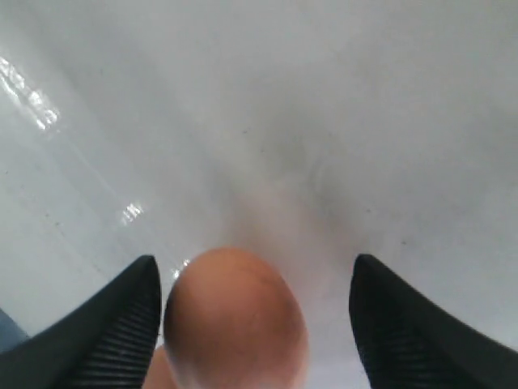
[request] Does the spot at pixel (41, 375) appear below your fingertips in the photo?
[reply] yes
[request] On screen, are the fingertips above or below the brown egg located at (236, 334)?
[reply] above
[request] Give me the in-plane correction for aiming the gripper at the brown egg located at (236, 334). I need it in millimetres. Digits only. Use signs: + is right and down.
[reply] -5, 1
